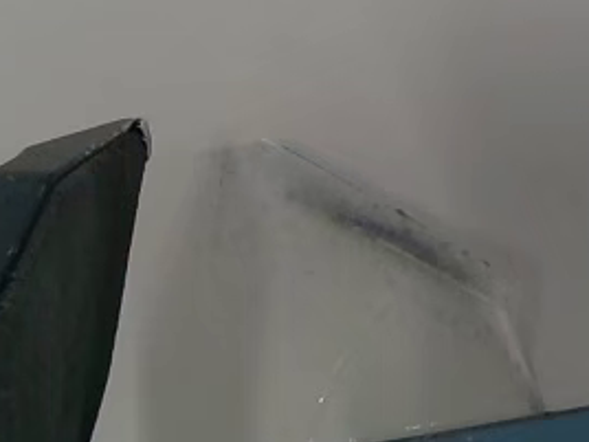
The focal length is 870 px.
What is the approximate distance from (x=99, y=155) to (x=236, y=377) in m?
0.044

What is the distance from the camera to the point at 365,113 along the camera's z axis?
0.125m

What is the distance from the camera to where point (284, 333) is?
0.120 m

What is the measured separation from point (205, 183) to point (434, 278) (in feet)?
0.118

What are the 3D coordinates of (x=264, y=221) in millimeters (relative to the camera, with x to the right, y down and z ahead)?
(-4, 0, 125)

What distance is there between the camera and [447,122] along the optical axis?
12.1 centimetres

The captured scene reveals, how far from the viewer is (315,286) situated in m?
0.120

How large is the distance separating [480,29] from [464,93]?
0.010m

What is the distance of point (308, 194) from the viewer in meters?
0.124

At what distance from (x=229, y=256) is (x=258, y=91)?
0.025 meters

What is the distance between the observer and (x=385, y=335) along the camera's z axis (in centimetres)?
11.6

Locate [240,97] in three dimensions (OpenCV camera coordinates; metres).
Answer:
(-0.008, -0.019, 0.130)

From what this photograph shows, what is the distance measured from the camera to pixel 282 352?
0.391 feet

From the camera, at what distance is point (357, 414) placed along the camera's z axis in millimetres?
115

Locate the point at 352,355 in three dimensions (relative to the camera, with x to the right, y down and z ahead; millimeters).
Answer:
(8, 17, 117)

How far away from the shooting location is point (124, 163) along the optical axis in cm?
9.8
